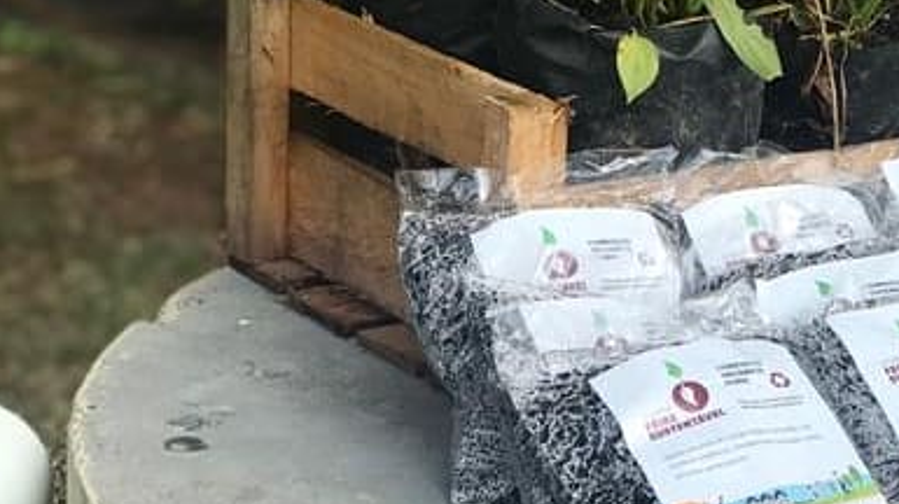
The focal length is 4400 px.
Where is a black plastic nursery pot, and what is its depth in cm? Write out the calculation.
Pixel: (594, 80)
Edges: (498, 31), (757, 124)
Apparent size = √((757 - 498)² + (124 - 31)²) = 275 px
True size ≈ 13.0 cm
Distance from the camera = focal length × true size / apparent size = 4400 × 13.0 / 275 = 208.0 cm
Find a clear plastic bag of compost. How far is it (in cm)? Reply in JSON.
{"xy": [718, 495], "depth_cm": 185.0}
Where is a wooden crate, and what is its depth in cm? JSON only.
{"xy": [484, 124], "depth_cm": 203.8}
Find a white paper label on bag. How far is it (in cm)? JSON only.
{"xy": [750, 467], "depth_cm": 185.9}
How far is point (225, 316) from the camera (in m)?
2.199
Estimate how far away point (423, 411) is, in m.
2.083
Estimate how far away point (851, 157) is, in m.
2.118
